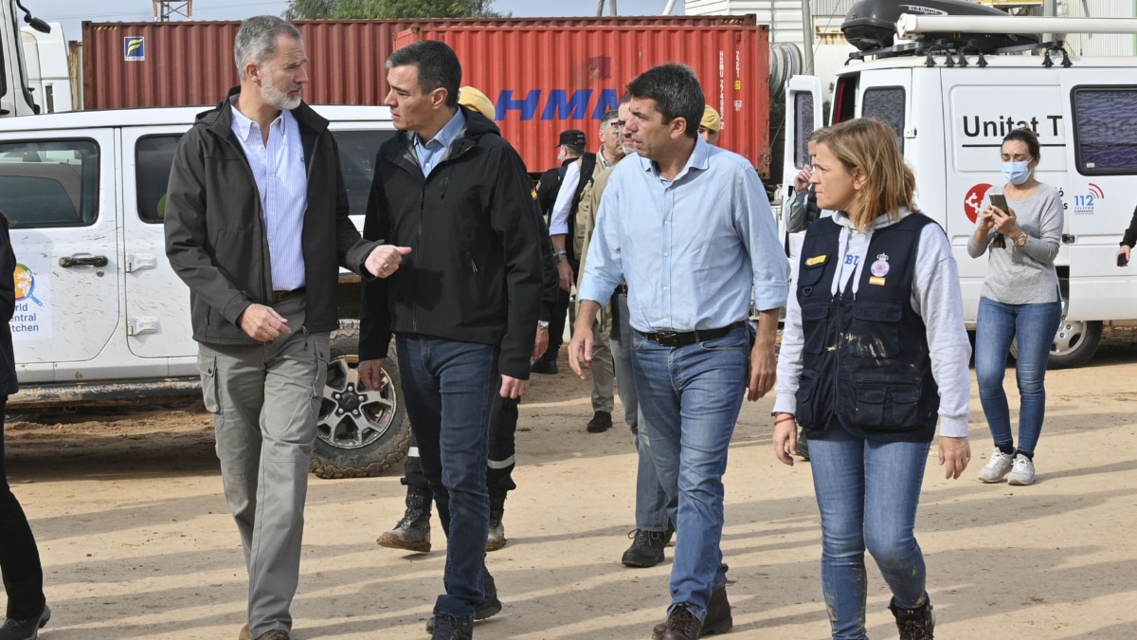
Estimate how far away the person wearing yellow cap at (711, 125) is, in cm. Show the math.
Endpoints: (715, 109), (705, 142)
Physical size ≈ 16.6 cm
Size in pixels = √((715 - 705)² + (142 - 109)²) = 34 px
Focal length ≈ 1430 px
Distance from the camera = focal length · physical size / size in pixels = 1430 · 16.6 / 34 = 698.2 cm
